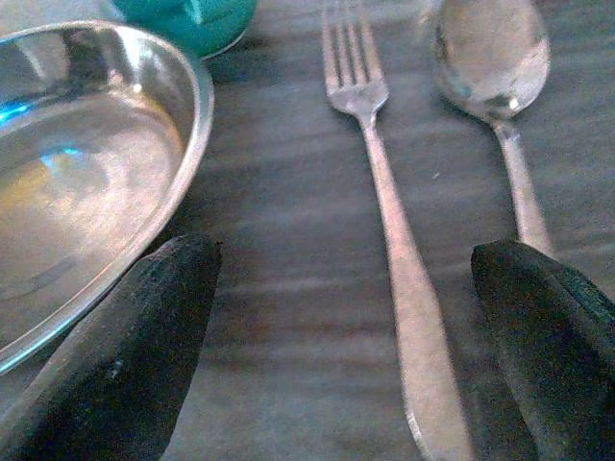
Question: Give the depth of the fork at x=390, y=230 relative to the camera.
(a) 116 mm
(b) 61 mm
(c) 32 mm
(d) 220 mm
Answer: a

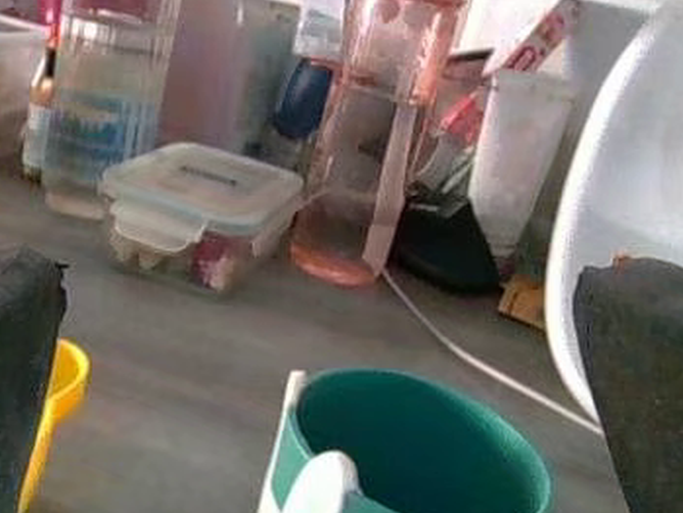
Question: Give the depth of the point at x=347, y=175 relative to the camera.
(a) 561 mm
(b) 2604 mm
(c) 1209 mm
(d) 5608 mm
Answer: a

